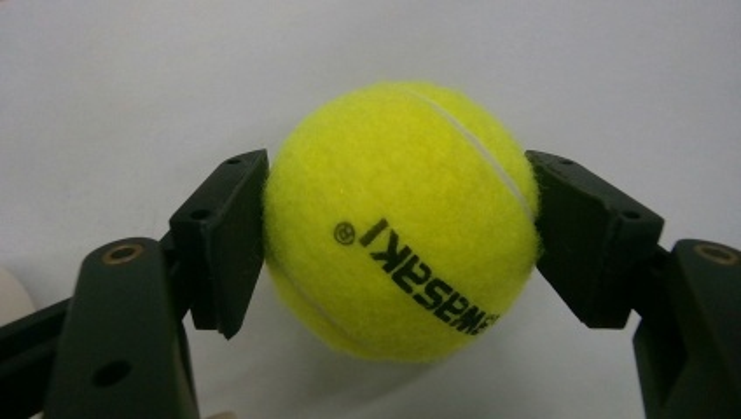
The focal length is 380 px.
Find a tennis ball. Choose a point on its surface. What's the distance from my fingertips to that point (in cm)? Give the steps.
Where the fingertips would meet: at (387, 193), depth ≈ 10.8 cm
Tennis ball: at (402, 187), depth ≈ 7.8 cm
Ahead = object depth − fingertip depth = 7.8 − 10.8 = -3.0 cm
Right of the fingertips ≈ 0.2 cm
Down from the fingertips ≈ 0.0 cm
Straight-line distance = √(ahead² + right² + down²) = √((-3.0)² + 0.2² + 0.0²) = 3.0 cm
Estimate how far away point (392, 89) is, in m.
0.090
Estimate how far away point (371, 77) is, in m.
0.146
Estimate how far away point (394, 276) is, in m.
0.081
